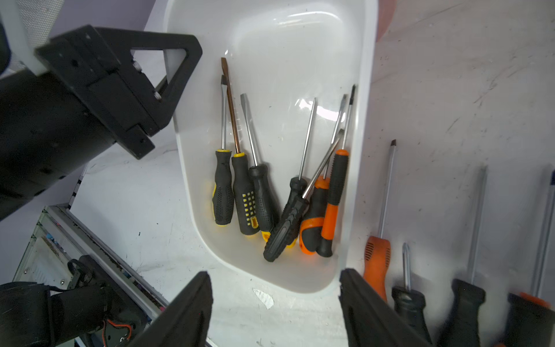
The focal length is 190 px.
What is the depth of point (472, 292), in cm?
15.9
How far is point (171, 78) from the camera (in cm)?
17.0
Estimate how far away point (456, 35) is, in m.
0.217
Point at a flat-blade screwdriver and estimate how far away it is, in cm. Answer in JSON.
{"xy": [409, 299], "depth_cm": 16.8}
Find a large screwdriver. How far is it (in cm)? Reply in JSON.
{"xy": [243, 186], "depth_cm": 22.6}
